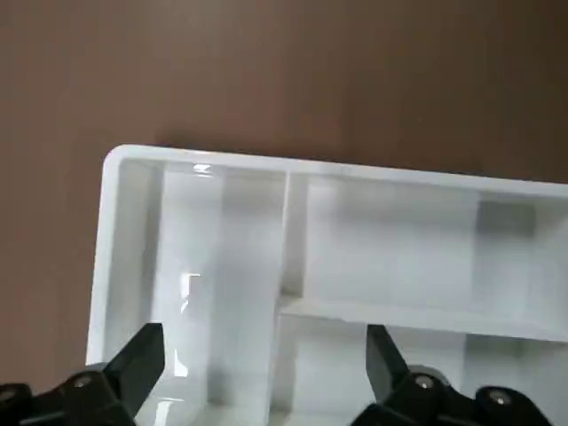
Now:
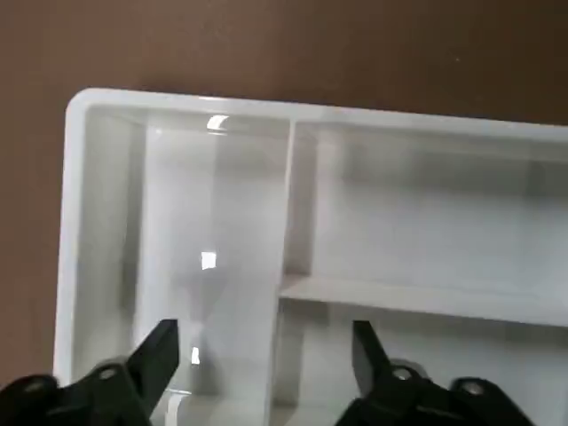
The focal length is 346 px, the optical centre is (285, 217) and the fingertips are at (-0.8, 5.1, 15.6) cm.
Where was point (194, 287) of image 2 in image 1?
[200, 305]
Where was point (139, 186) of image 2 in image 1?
[157, 220]
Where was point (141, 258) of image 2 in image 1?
[156, 281]
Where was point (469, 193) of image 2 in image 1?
[440, 229]
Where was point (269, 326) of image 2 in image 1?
[268, 341]
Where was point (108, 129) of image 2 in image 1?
[135, 174]
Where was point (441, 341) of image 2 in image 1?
[415, 351]
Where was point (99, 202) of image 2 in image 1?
[126, 235]
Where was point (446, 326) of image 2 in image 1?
[420, 338]
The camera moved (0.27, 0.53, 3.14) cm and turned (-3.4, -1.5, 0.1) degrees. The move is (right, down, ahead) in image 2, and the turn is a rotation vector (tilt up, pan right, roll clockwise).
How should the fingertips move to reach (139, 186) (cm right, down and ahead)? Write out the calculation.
Match in image 1: (157, 220)
Lens distortion: small
Without the rotation = (157, 220) rotated by (3.4, 1.5, -0.1) degrees = (167, 200)
Parallax in x = 167 - 139 = 28 px
Pixels from centre = 167 - 285 = -118 px
Depth = (focal length · move right - pixels from centre · move ahead) / parallax = (346 · 0.27 - (-118) · 3.14) / 28 = (93.42 - (-370.52)) / 28 = 463.94 / 28 = 16.6 cm
Right of the camera = (x - centre x) · depth / focal length = (139 - 285) · 16.6 / 346 = -7.0 cm
Down from the camera = (y - centre y) · depth / focal length = (186 - 217) · 16.6 / 346 = -1.5 cm
From the fingertips = (right, down, depth) - fingertips = (-7.0, -1.5, 16.6) - (-0.8, 5.1, 15.6) = (-6.2, -6.6, 1.0) cm
Between the fingers? no
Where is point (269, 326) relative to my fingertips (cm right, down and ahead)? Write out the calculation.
Match in image 1: (268, 341)
Lens distortion: small
Without the rotation = (268, 341) rotated by (3.4, 1.5, -0.1) degrees = (278, 318)
Parallax in x = 278 - 269 = 9 px, too small to triangulate
Estimated depth ≈ 16.6 cm
Right of the camera = (x - centre x) · depth / focal length = (269 - 285) · 16.6 / 346 = -0.8 cm
Down from the camera = (y - centre y) · depth / focal length = (326 - 217) · 16.6 / 346 = 5.2 cm
From the fingertips = (right, down, depth) - fingertips = (-0.8, 5.2, 16.6) - (-0.8, 5.1, 15.6) = (0.0, 0.1, 1.0) cm
Between the fingers? maybe
